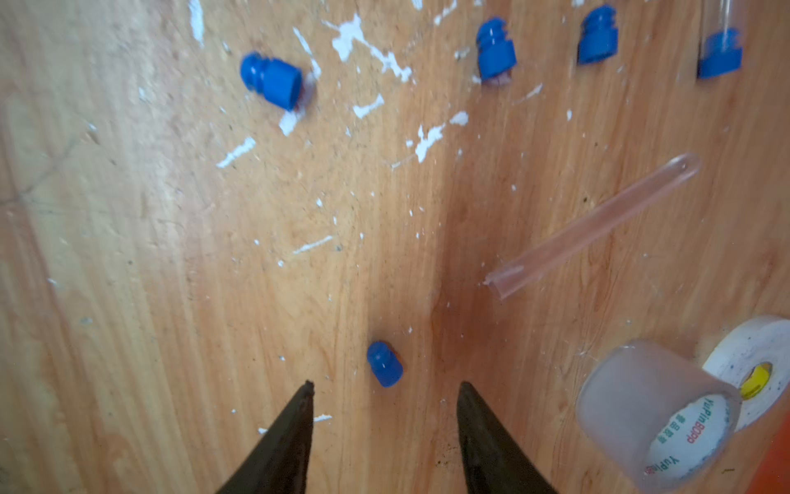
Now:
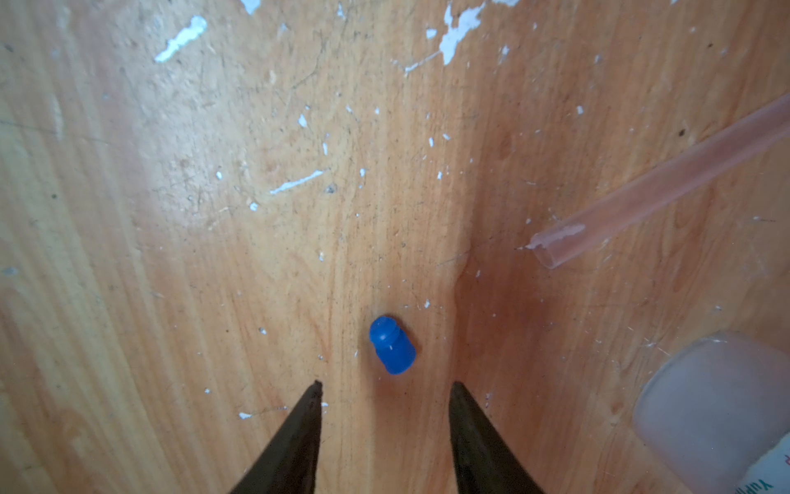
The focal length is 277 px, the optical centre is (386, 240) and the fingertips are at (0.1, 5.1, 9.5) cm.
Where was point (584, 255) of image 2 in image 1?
[526, 287]
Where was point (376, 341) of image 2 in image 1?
[372, 361]
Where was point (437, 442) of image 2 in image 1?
[420, 444]
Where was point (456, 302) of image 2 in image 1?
[432, 328]
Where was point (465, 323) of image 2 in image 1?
[440, 344]
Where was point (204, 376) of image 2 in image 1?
[232, 399]
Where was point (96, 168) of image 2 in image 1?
[164, 241]
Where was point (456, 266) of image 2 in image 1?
[431, 300]
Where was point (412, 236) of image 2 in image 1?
[398, 279]
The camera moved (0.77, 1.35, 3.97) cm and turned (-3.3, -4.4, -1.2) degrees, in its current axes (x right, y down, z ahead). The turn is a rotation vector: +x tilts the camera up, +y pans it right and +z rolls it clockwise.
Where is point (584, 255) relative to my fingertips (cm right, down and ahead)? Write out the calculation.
Match in image 1: (526, 287)
Lens distortion: small
With the camera's turn undone = (526, 287) rotated by (3.3, 4.4, 1.2) degrees = (552, 276)
Parallax in x = 552 - 584 = -32 px
Pixels from centre = 552 - 386 = 166 px
Depth = (focal length * move right - pixels from centre * move ahead) / parallax = (277 * 0.77 - 166 * 3.97) / (-32) = (213.29 - 659.02) / (-32) = -445.73 / (-32) = 13.9 cm
Right of the camera = (x - centre x) * depth / focal length = (584 - 386) * 13.9 / 277 = 9.9 cm
Down from the camera = (y - centre y) * depth / focal length = (255 - 240) * 13.9 / 277 = 0.8 cm
From the fingertips = (right, down, depth) - fingertips = (9.9, 0.8, 13.9) - (0.1, 5.1, 9.5) = (9.8, -4.3, 4.4) cm
Would the fingertips close on that exact spot? no
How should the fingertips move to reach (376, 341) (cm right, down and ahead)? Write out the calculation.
Match in image 1: (372, 361)
Lens distortion: small
With the camera's turn undone = (372, 361) rotated by (3.3, 4.4, 1.2) degrees = (391, 342)
Parallax in x = 391 - 376 = 15 px
Pixels from centre = 391 - 386 = 5 px
Depth = (focal length * move right - pixels from centre * move ahead) / parallax = (277 * 0.77 - 5 * 3.97) / 15 = (213.29 - 19.85) / 15 = 193.44 / 15 = 12.9 cm
Right of the camera: about -0.5 cm
Down from the camera: about 4.4 cm
From the fingertips = (right, down, depth) - fingertips = (-0.5, 4.4, 12.9) - (0.1, 5.1, 9.5) = (-0.6, -0.7, 3.4) cm
Would the fingertips close on that exact spot? no
